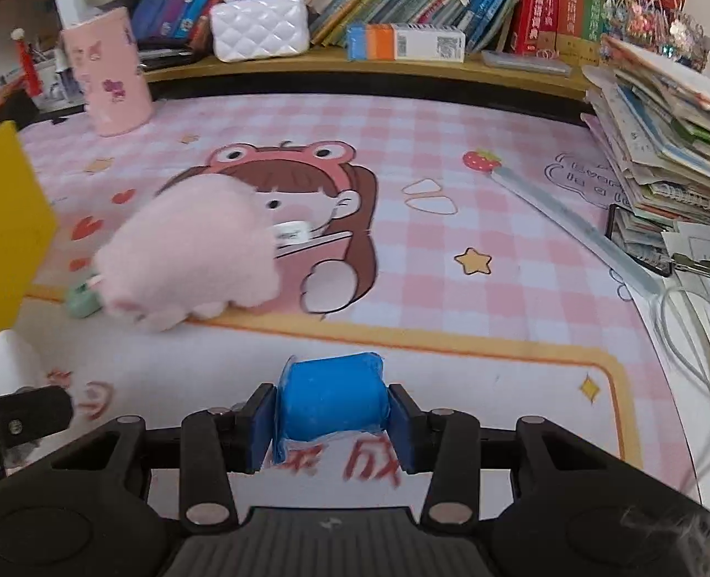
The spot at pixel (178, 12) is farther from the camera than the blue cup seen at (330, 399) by 0.376 m.
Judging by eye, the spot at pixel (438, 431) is 0.099 m from the camera.
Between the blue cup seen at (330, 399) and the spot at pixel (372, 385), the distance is 0.015 m.
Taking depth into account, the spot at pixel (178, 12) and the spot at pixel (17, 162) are 0.416 m apart.
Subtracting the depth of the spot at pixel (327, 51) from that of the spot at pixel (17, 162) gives -0.255 m.
